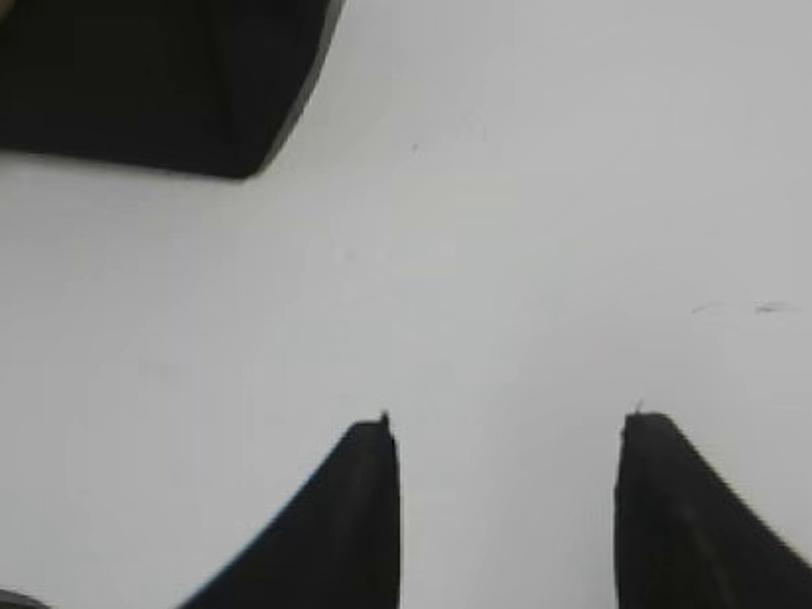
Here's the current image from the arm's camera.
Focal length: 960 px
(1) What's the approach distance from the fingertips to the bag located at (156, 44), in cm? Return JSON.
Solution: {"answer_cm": 26.7}
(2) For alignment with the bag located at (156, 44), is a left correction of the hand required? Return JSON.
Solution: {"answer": true}
